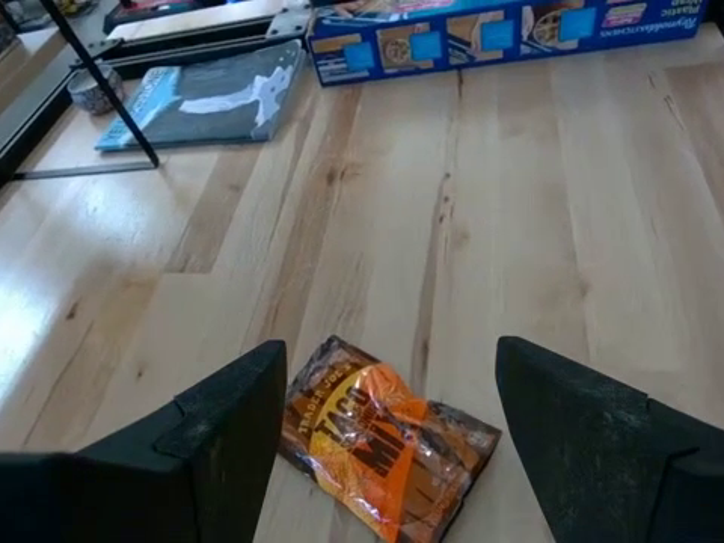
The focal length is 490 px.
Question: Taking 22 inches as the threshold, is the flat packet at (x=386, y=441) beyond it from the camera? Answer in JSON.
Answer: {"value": false}

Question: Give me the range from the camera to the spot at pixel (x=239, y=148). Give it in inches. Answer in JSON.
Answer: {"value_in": 19.0}

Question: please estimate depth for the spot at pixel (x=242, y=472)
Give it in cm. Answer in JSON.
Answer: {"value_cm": 7.5}

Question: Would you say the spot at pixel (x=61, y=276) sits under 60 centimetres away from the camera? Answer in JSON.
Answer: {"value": true}

